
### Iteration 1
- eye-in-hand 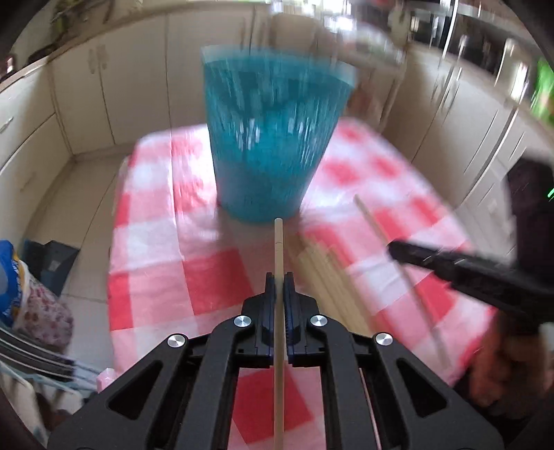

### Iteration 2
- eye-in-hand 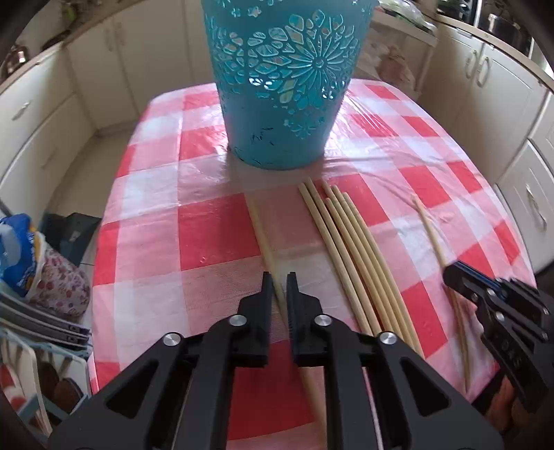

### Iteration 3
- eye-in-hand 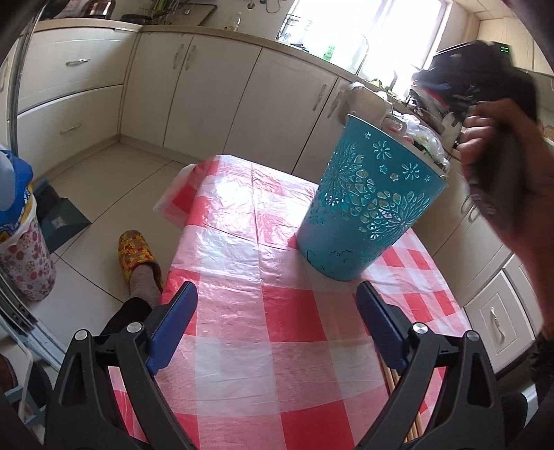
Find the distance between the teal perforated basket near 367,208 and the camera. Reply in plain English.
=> The scene depth at the teal perforated basket near 367,208 is 7.1in.
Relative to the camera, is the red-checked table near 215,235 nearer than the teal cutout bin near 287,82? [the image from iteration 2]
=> No
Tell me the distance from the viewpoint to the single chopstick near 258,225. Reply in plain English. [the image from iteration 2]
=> The single chopstick near 258,225 lies at roughly 6.1in from the camera.
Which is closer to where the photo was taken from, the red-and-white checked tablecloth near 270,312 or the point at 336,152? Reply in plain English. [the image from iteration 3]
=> Comparing how far the red-and-white checked tablecloth near 270,312 and the point at 336,152 are from the camera, the nearer is the red-and-white checked tablecloth near 270,312.
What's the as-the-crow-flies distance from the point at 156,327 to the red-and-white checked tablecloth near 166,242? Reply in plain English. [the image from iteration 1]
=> Between the point at 156,327 and the red-and-white checked tablecloth near 166,242, the distance is 3.4in.
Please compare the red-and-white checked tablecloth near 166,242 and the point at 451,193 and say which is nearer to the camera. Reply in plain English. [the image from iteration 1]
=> Out of the red-and-white checked tablecloth near 166,242 and the point at 451,193, closest to the camera is the red-and-white checked tablecloth near 166,242.
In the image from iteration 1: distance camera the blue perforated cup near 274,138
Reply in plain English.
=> From where the picture was taken, the blue perforated cup near 274,138 is about 5.9in away.
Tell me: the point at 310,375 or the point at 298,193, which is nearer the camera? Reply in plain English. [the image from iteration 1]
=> Between the point at 310,375 and the point at 298,193, the lens is nearest to the point at 310,375.
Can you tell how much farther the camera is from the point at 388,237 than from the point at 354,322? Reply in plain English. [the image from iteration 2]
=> Taking the point at 354,322 as the reference, the point at 388,237 is farther away by 1.4in.
